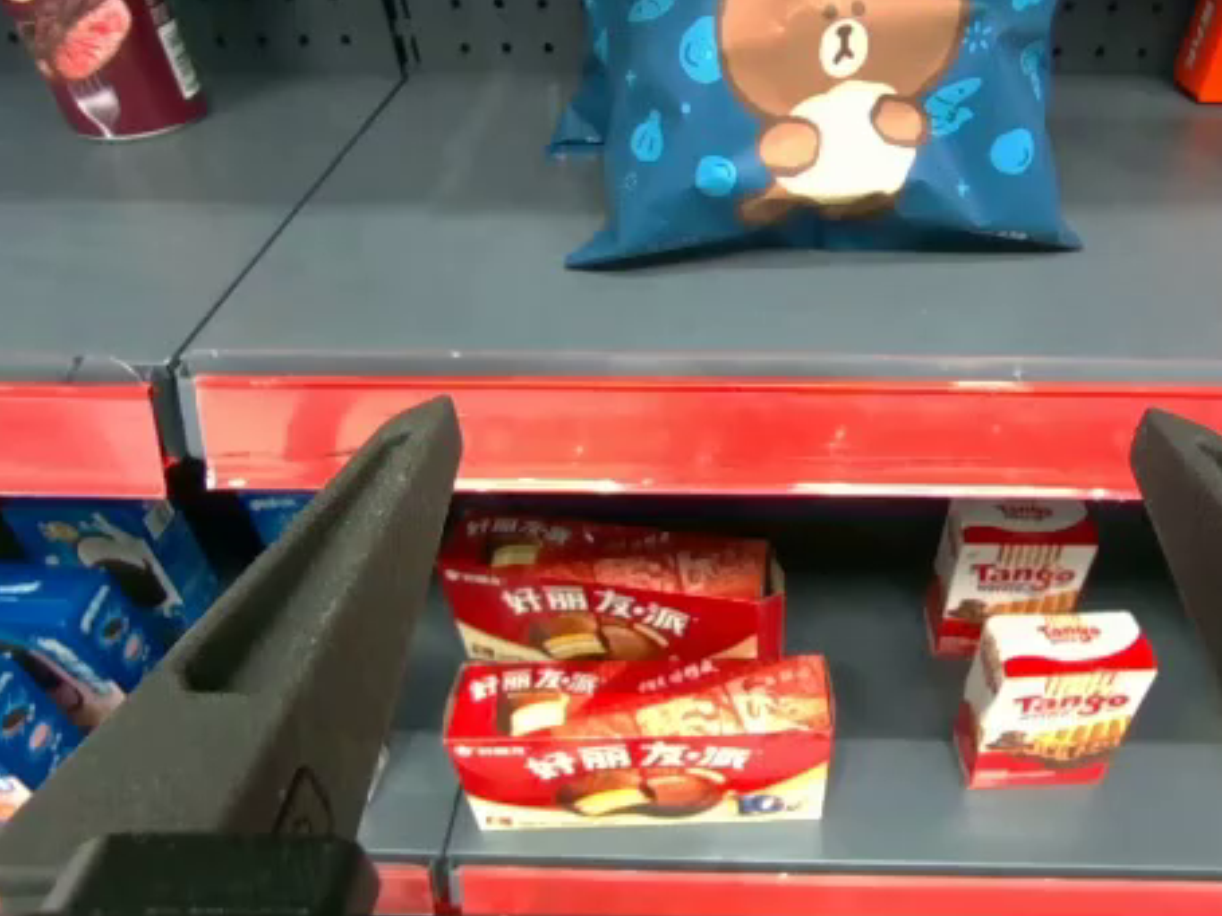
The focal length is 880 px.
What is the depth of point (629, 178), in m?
0.337
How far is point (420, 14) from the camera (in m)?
0.501
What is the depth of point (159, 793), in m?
0.066
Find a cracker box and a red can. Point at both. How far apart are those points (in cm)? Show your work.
Cracker box: at (592, 742), depth ~ 54.4 cm
Red can: at (95, 25), depth ~ 41.2 cm
Offset across the image ~ 43.6 cm
Depth offset = 54.4 - 41.2 = 13.2 cm
Distance = sqrt(offset across the image**2 + depth offset**2) = sqrt(43.6**2 + 13.2**2) = 45.6 cm
